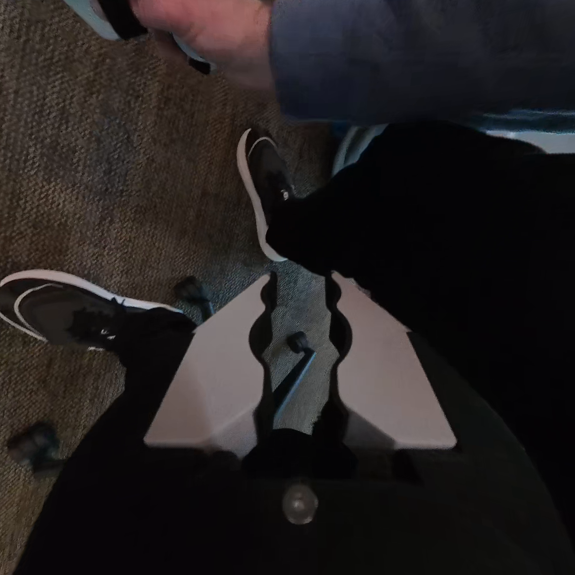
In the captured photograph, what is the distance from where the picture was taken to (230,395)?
7.2 centimetres

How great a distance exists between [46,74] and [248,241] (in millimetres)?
436

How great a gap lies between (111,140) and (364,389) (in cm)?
64.2

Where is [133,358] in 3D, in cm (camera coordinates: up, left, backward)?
(-13.5, 28.8, -54.9)

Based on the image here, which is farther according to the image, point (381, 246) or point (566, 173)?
point (381, 246)

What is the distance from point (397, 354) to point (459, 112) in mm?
220

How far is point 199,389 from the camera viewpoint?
7.4 centimetres

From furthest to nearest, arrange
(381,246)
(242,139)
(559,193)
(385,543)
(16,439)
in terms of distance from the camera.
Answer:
(242,139), (16,439), (381,246), (559,193), (385,543)

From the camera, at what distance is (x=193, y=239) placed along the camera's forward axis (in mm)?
666

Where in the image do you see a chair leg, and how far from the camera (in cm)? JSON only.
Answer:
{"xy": [298, 343], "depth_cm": 88.4}

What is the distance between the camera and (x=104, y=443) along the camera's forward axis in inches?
2.46

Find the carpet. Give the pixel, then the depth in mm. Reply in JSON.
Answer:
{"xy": [82, 169], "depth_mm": 526}

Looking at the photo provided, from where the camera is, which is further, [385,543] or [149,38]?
[149,38]

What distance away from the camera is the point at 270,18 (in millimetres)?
215

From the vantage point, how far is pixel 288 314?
888 mm

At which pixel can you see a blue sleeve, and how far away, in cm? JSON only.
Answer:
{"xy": [441, 36], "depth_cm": 19.3}

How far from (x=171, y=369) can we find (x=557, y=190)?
26.3 centimetres

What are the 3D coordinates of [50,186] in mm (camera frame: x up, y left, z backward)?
(163, 387, -503)

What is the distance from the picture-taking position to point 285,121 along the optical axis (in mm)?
755

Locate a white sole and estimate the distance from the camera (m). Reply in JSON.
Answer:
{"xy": [248, 175], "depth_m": 0.699}

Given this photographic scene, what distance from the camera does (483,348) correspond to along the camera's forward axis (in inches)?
7.25
